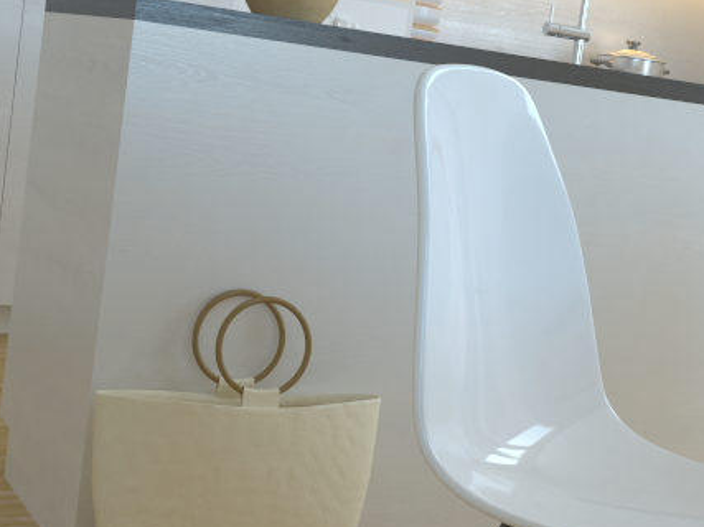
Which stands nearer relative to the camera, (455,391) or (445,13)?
(455,391)

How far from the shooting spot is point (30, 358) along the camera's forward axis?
2793 millimetres

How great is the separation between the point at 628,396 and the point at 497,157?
1.33 m

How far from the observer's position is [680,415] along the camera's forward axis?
2.96 metres

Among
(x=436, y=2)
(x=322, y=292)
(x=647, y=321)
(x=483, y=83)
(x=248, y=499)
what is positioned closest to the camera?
(x=483, y=83)

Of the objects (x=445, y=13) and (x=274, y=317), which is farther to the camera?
(x=445, y=13)

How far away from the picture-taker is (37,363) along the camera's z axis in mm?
2747

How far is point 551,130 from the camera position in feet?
8.90

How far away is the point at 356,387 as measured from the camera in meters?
2.63

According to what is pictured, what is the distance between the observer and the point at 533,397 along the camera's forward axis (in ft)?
5.57

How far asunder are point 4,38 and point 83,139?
1.60 metres

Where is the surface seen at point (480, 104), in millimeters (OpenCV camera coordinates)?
(146, -181, 1649)

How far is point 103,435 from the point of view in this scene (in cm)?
234

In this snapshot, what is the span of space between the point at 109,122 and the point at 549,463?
3.60ft

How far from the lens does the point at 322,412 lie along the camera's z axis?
8.06 feet

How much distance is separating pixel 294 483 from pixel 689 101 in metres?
1.10

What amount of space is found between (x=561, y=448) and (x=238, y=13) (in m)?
1.05

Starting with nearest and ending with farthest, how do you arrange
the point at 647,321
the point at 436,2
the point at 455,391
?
the point at 455,391
the point at 647,321
the point at 436,2

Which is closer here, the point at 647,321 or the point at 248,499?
the point at 248,499

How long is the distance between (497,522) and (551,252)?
46.8 inches

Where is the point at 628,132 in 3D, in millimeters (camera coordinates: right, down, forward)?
(536, -253, 2790)

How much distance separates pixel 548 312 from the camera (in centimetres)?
173

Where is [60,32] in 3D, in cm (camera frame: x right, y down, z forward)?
(-54, -43, 277)
